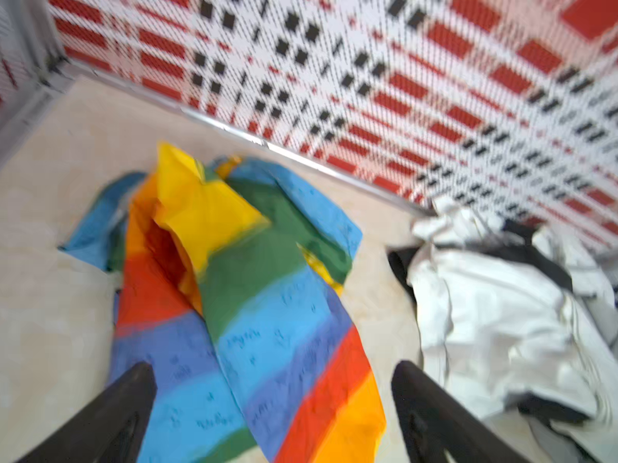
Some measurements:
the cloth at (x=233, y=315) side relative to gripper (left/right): Left
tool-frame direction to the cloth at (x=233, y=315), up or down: Down
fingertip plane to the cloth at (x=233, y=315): 3.9in
